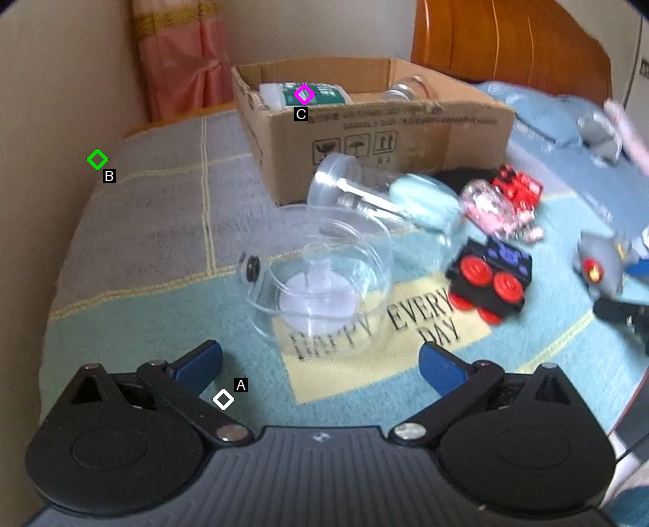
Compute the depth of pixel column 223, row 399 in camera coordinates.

13 cm

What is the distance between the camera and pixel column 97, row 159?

36 cm

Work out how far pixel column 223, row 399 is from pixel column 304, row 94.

25 cm

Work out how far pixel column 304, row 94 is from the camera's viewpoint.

24 cm

